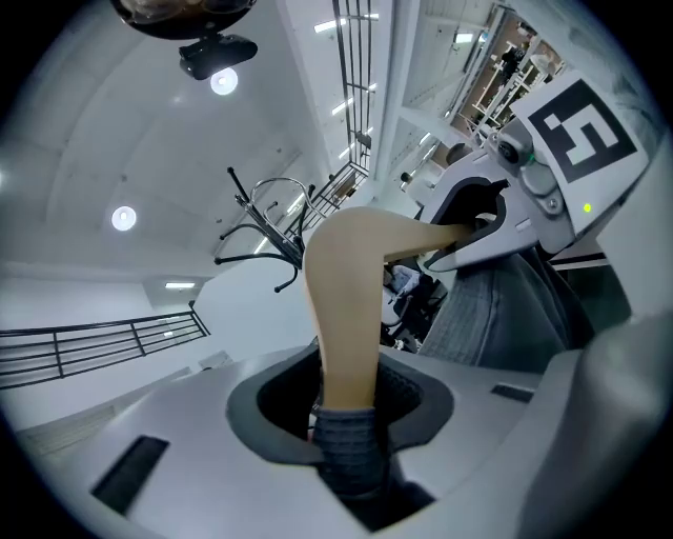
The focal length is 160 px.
How far away from the viewer does the point at [375, 356] sit in inches?
I'd say 3.4 in.

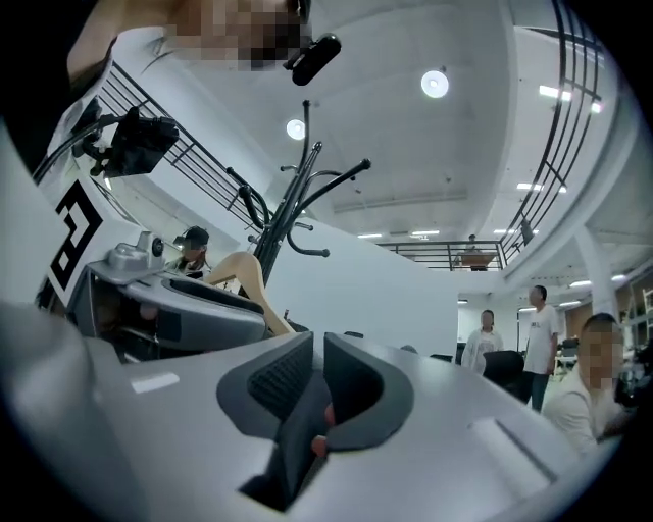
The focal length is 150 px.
How far away from the viewer does the coat rack at [286, 219] sit in inches?
I'd say 14.1 in.

